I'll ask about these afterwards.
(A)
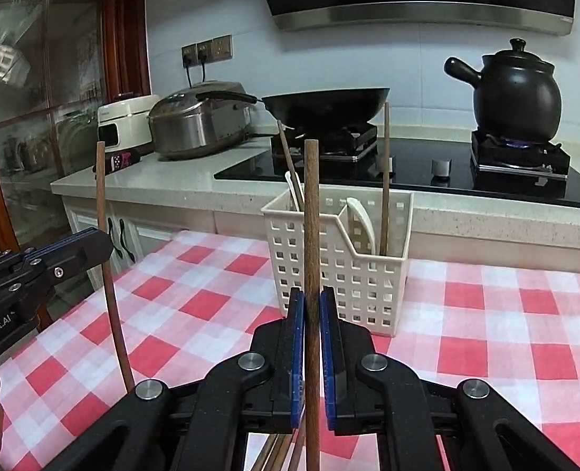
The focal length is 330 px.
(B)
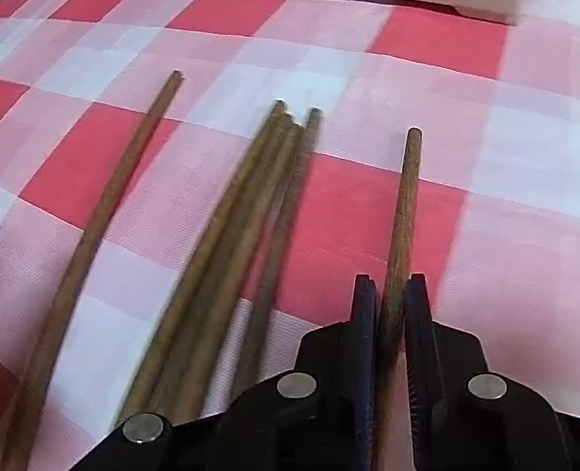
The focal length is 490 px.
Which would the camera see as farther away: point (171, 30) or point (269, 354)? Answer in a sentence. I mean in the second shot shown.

Of point (171, 30) and point (269, 354), the one sitting further away is point (171, 30).

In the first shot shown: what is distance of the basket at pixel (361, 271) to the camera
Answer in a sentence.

The z-distance from the camera to the basket at pixel (361, 271) is 0.317 metres.

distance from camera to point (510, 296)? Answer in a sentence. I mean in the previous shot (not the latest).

Point (510, 296) sits 0.362 metres from the camera.

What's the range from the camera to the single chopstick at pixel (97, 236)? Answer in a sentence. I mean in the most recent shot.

The distance from the camera to the single chopstick at pixel (97, 236) is 0.162 metres.

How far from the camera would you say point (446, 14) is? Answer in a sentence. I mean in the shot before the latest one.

The range from the camera to point (446, 14) is 0.659 metres.

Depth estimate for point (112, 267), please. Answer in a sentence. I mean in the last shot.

The depth of point (112, 267) is 0.156 metres.

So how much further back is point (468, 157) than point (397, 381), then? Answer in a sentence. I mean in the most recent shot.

The depth of point (468, 157) exceeds that of point (397, 381) by 0.032 metres.

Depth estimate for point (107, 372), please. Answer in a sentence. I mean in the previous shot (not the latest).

Point (107, 372) has a depth from the camera of 0.319 metres.

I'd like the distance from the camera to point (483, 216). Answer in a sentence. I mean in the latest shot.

Relative to the camera, point (483, 216) sits at a depth of 0.141 metres.

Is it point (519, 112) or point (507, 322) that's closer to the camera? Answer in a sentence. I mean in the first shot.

Looking at point (519, 112) and point (507, 322), the camera sits closer to point (507, 322).

